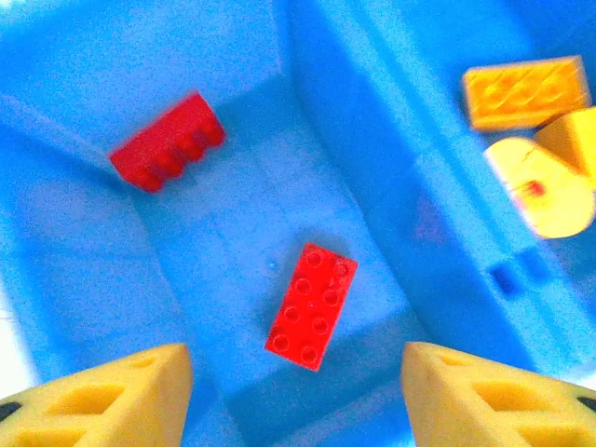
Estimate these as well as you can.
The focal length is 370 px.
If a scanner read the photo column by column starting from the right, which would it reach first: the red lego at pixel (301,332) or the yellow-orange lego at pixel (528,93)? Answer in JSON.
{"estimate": "the yellow-orange lego"}
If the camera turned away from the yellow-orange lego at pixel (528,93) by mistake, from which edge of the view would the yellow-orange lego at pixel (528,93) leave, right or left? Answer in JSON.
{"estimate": "right"}
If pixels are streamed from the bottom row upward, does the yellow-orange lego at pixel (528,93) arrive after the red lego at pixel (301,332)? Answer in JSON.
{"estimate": "yes"}
